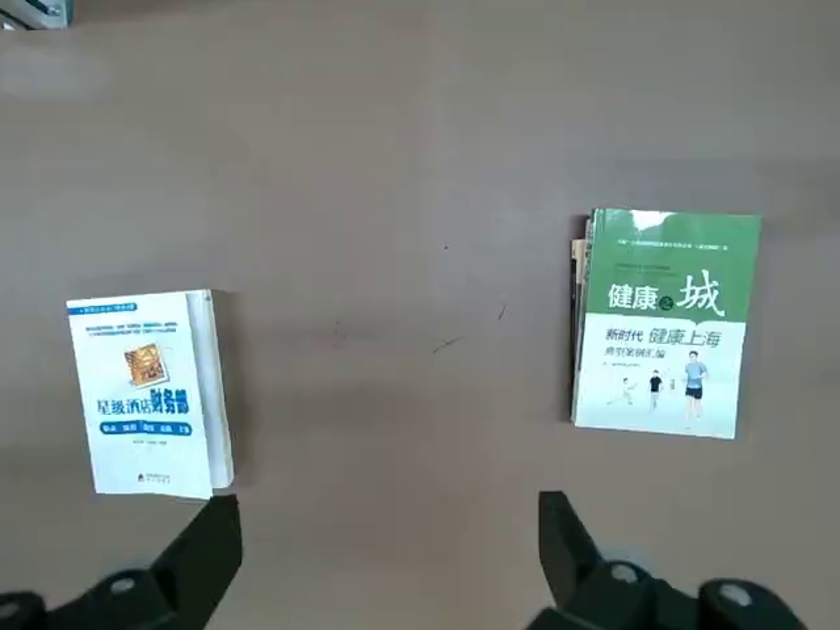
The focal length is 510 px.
[INFO] distance camera to the green-and-white book near [668, 322] (m): 0.544
[INFO] the green-and-white book near [668, 322] width (real) (m): 0.181
